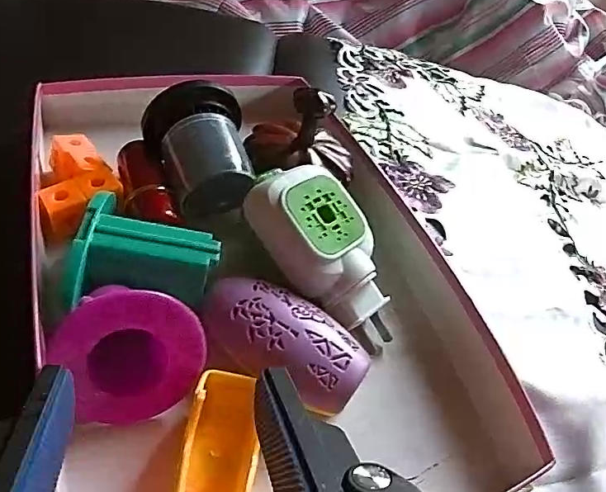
In this picture, how far from the camera is the spot at pixel (513, 411), in mm?
The spot at pixel (513, 411) sits about 209 mm away.
Can you tell me whether the spot at pixel (522, 40) or the spot at pixel (278, 160) is closer to the camera?
The spot at pixel (278, 160) is the nearer one.
Depth check: is the spot at pixel (193, 161) in front of the spot at pixel (518, 301) from the camera's point of view?
yes
Along the viewing direction, how far away is the spot at pixel (204, 193), in mm?
242 mm, roughly.
Report the point-to-point distance between the spot at pixel (193, 161) and the spot at pixel (522, 40). [mm]
Roughly 629 mm.
Depth to the spot at pixel (52, 158), please. [mm]
Around 258 mm.
Let me check the distance from the spot at pixel (513, 411) to the spot at pixel (52, 158). [mm]
My estimate is 273 mm.
